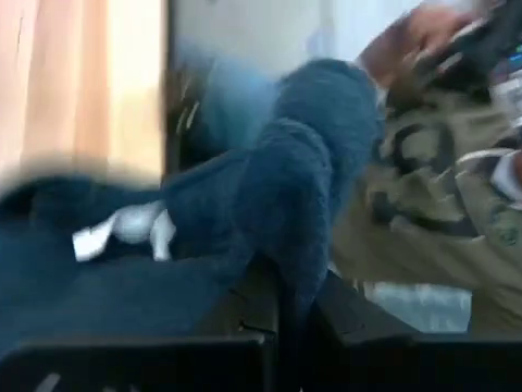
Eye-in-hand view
The depth of the point at (36,41) is 33.5 centimetres.
The dark blue-teal garment at (300,219) appears at a camera distance of 8.8 centimetres.
In camera coordinates, the point at (100,130) has a depth of 36.2 centimetres.
A string stretched from the dark blue-teal garment at (300,219) to the point at (36,41) would measure 37.2 centimetres.
The point at (145,83) and the point at (482,243) differ in depth, and the closer of them is the point at (145,83).
